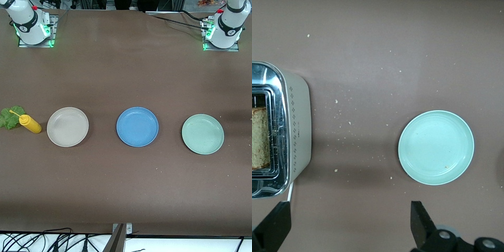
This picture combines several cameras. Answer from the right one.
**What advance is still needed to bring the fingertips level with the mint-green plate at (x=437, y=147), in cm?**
about 38.0 cm

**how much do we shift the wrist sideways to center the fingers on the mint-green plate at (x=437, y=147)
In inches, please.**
right 8.0 in

